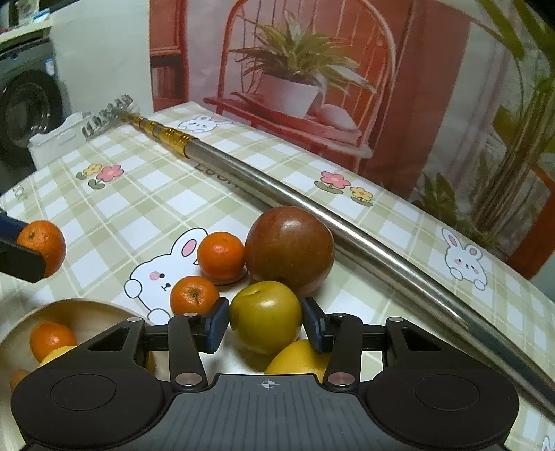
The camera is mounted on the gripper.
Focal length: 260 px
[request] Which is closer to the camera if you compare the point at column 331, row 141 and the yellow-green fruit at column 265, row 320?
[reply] yellow-green fruit at column 265, row 320
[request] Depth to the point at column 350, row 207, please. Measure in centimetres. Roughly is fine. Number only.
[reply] 29
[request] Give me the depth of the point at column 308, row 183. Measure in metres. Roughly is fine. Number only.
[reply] 0.31
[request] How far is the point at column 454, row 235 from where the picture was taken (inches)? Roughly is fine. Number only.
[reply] 11
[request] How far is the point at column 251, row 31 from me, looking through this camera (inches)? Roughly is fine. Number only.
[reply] 17
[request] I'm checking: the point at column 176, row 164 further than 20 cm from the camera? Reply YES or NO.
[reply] YES
